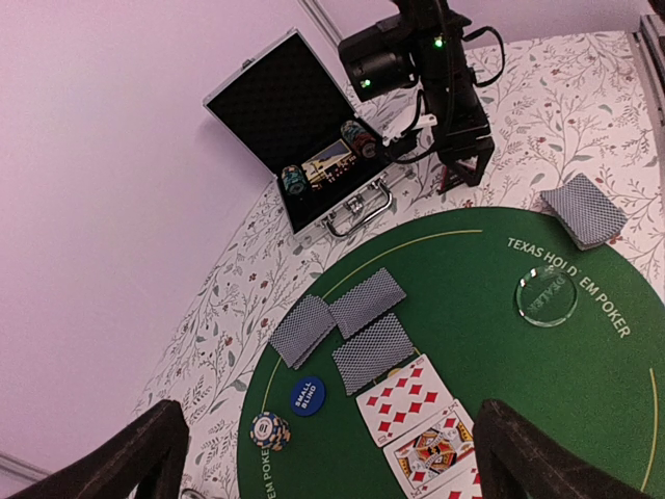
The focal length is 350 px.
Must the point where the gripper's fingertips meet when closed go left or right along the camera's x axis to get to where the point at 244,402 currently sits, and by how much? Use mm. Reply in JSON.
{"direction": "left", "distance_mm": 111}

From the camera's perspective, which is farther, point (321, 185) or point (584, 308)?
point (321, 185)

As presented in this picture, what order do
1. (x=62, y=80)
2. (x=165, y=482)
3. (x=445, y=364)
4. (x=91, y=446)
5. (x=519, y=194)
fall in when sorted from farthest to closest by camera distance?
(x=91, y=446) > (x=62, y=80) > (x=519, y=194) > (x=445, y=364) > (x=165, y=482)

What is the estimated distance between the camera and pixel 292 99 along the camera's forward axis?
586 millimetres

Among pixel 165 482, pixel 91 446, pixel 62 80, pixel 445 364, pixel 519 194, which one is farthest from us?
pixel 91 446

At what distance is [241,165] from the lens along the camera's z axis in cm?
70.9

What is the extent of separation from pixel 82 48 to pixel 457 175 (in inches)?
24.92

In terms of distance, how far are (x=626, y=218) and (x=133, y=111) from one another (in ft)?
2.36

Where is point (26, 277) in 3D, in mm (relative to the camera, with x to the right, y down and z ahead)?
(-484, 52, 421)

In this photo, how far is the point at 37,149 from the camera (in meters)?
0.42

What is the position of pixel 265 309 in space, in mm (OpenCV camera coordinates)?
(-95, 96, 514)

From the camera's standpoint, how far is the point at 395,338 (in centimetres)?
35.9

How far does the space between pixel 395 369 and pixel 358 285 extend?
0.12 m

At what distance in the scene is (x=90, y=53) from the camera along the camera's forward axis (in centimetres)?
45.3

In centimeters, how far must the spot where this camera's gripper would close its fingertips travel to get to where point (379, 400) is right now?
25.4

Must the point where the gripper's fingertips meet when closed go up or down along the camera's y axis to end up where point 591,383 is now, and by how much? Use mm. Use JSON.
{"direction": "down", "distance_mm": 61}

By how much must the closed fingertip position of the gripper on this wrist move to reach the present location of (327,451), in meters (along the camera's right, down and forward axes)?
(-0.002, 0.160, 0.227)

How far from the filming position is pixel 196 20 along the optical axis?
585 mm

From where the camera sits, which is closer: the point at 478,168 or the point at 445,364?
the point at 445,364

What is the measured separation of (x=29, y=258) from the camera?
42.4 centimetres

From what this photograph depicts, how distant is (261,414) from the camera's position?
1.203ft

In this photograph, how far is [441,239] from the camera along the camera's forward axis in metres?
0.41

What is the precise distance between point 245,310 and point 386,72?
15.70 inches

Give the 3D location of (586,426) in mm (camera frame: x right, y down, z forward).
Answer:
(202, 143, 203)

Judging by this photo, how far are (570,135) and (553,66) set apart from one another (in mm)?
195

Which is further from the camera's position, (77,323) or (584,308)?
(77,323)

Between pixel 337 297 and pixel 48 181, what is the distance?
0.49 meters
